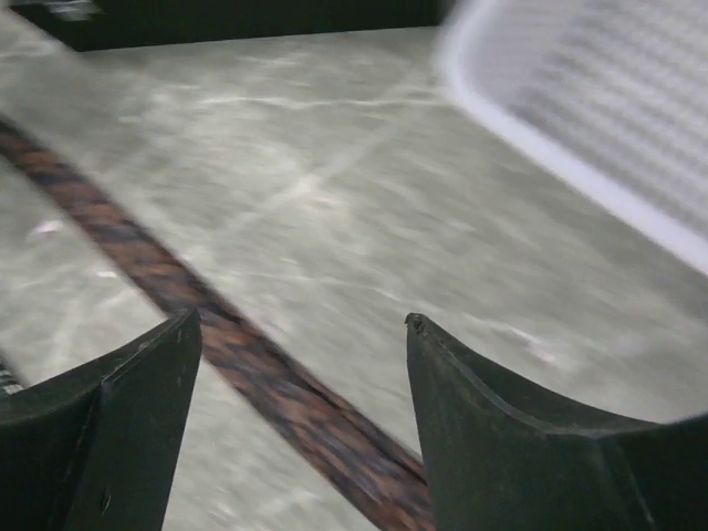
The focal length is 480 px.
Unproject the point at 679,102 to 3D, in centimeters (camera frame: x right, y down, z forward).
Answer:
(22.4, -11.3, 34.5)

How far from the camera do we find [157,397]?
0.349ft

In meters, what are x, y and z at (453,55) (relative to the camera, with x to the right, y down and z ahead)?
(0.055, -0.118, 0.272)

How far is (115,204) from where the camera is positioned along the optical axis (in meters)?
0.420

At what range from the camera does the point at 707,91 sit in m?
0.343

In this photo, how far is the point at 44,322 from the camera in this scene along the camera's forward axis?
0.426 metres

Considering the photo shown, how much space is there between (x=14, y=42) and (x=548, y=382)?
57.5cm

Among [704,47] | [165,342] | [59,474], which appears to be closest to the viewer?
[59,474]

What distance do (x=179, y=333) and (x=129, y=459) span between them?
3.7cm

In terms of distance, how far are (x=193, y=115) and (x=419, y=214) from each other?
0.216 metres

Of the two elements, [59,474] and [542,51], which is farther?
[542,51]

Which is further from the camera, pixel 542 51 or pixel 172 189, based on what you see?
pixel 172 189

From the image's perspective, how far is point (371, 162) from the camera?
384mm

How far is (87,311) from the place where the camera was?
0.419 metres

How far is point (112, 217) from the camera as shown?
0.420 meters

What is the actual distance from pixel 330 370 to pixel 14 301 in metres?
0.313

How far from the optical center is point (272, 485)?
382 millimetres

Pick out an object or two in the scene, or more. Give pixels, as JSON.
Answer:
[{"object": "white mesh basket", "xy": [638, 123]}]
